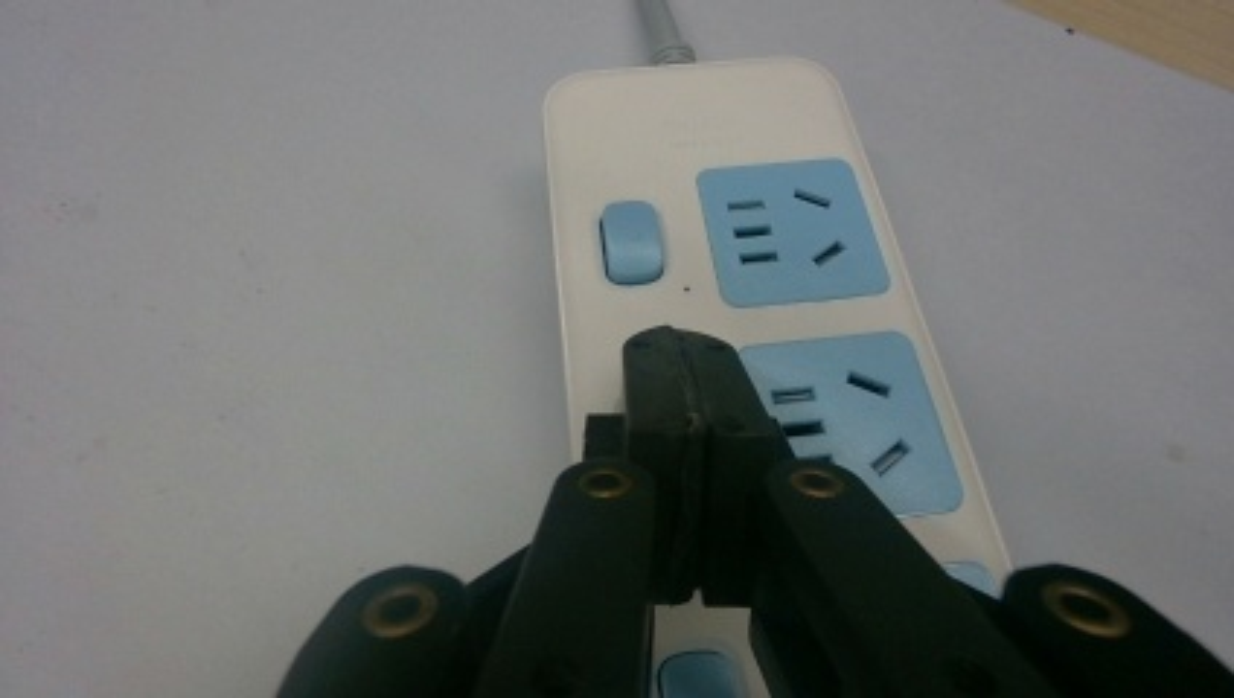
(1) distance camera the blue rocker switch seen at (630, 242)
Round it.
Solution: About 5 inches.
